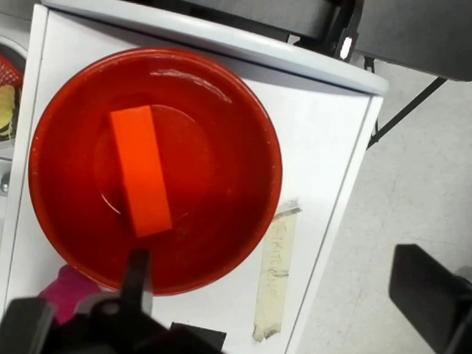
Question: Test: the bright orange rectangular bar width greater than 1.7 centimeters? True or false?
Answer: True

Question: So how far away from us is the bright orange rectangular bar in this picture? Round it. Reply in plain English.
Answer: From the viewpoint of this photo, the bright orange rectangular bar is 31 centimeters away.

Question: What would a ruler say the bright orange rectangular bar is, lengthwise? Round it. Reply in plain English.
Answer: End to end, the bright orange rectangular bar spans about 9 centimeters.

